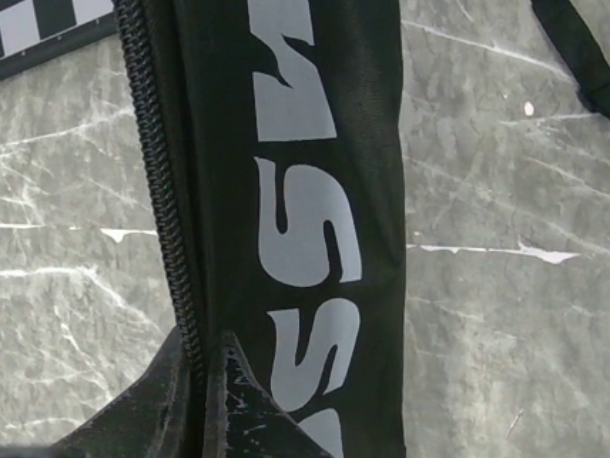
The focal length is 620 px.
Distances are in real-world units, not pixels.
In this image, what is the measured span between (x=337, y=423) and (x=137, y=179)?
0.298m

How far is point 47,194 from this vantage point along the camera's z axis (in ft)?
1.581

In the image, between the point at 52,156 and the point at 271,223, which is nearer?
the point at 271,223

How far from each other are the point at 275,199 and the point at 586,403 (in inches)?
11.44

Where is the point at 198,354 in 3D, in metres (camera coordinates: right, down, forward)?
(-0.020, 0.024, 0.115)

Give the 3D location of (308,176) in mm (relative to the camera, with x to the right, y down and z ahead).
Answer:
(1, -15, 183)

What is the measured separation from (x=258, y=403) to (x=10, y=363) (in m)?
0.472

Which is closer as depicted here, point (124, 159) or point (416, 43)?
point (416, 43)

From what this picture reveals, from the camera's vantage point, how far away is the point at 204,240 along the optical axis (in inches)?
4.94

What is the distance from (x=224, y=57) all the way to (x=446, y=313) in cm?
29.2

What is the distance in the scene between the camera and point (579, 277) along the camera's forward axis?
375 mm

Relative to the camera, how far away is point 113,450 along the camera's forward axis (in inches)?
2.88

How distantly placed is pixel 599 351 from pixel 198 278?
12.60 inches

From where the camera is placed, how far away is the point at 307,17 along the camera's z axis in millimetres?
188

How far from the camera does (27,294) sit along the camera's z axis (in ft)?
1.595

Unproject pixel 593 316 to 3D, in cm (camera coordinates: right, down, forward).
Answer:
(16.6, 5.1, 37.3)

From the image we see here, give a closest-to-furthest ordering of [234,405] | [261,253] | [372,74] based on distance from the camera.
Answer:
[234,405], [261,253], [372,74]

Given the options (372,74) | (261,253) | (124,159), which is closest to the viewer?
(261,253)

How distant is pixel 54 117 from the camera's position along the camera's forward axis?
1.578 ft

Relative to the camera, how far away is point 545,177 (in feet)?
1.252

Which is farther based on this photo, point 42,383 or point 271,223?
point 42,383

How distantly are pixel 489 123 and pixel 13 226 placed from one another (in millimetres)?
373

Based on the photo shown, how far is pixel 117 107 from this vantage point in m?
0.465
